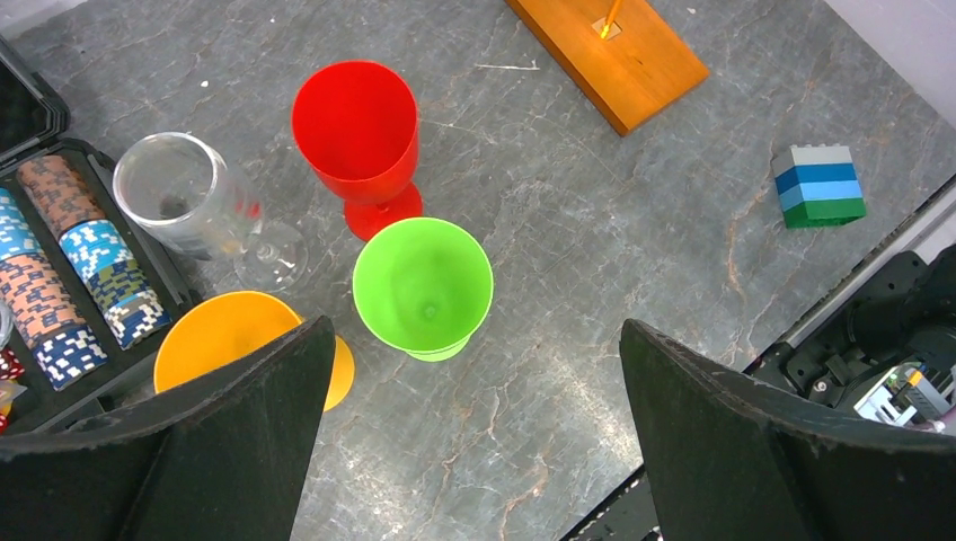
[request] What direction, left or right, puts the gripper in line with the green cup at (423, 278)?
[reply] left
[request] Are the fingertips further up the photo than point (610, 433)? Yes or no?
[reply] yes
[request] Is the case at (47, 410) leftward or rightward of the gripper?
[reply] left
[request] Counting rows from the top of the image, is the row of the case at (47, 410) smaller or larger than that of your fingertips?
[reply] larger
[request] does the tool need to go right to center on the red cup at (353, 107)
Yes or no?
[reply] no
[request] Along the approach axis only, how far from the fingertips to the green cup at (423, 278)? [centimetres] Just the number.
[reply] 15.1
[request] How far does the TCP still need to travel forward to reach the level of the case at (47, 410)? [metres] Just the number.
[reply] 0.070
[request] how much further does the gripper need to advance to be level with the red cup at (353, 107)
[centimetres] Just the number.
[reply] 23.6
